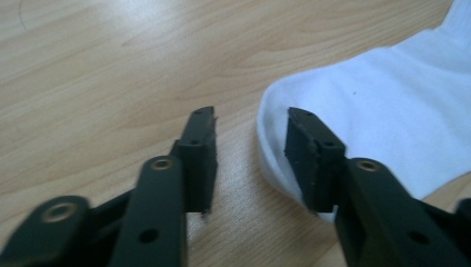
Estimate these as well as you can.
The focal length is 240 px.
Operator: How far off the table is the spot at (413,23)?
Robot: It's 0.0 cm up.
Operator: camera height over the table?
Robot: The camera is at 11.4 cm.
